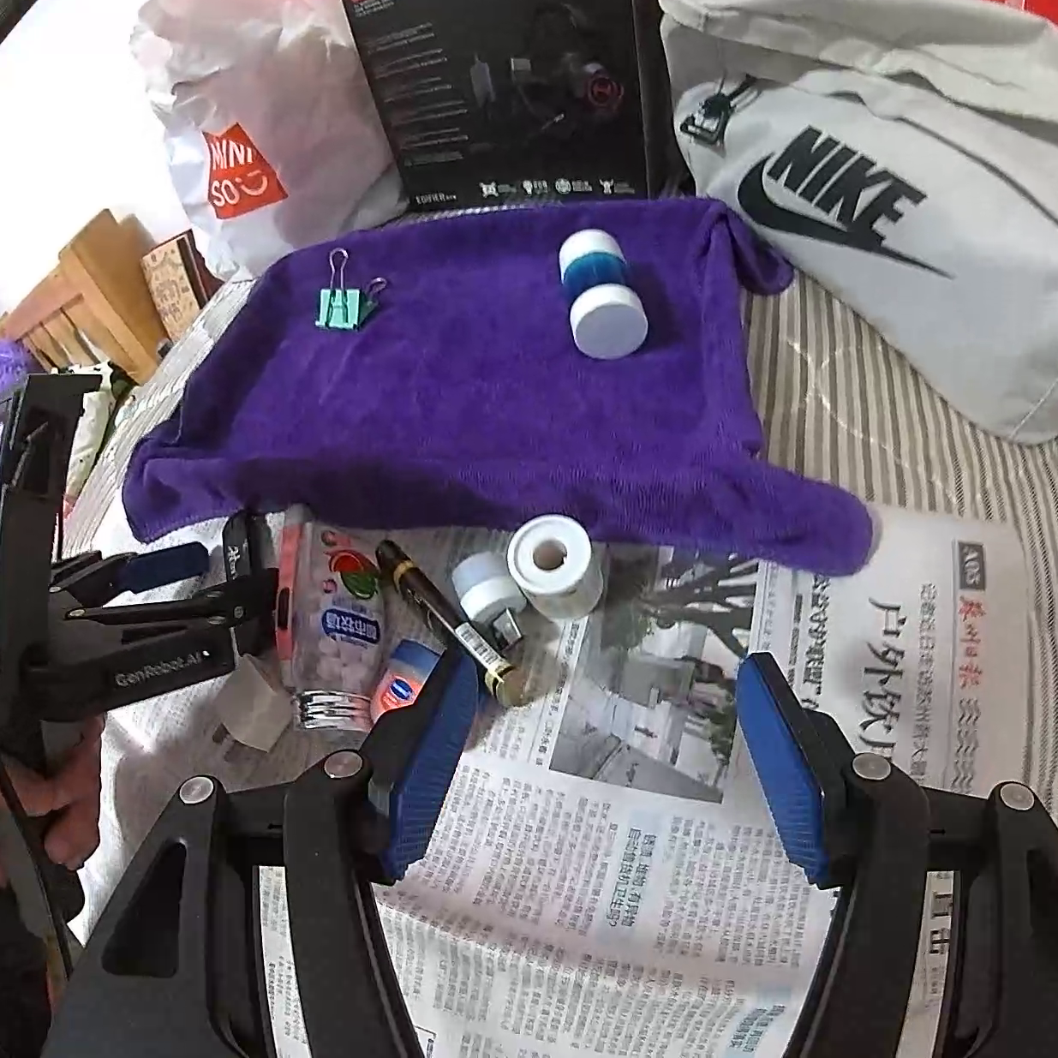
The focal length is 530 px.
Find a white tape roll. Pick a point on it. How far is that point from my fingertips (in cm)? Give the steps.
Where the fingertips would meet: at (611, 672), depth ~ 12.9 cm
White tape roll: at (551, 557), depth ~ 18.3 cm
Forward = object depth - fingertip depth = 18.3 - 12.9 = 5.4 cm
Right of the fingertips ~ -2.1 cm
Down from the fingertips ~ -2.6 cm
Distance = sqrt(forward**2 + right**2 + down**2) = sqrt(5.4**2 + (-2.1)**2 + (-2.6)**2) = 6.4 cm
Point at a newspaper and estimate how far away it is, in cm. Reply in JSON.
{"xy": [607, 893], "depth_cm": 14.1}
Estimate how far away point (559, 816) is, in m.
0.16
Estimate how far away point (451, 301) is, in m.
0.29
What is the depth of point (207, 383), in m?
0.26
